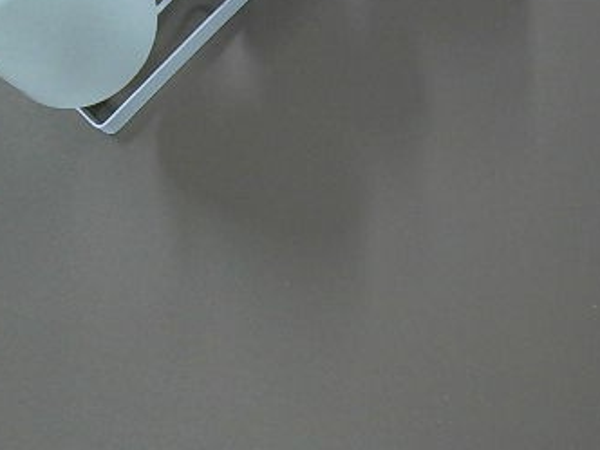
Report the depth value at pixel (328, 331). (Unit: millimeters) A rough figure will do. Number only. 426
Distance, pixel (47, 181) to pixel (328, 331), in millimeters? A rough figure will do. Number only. 174
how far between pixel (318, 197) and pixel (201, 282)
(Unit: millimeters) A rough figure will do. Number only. 75
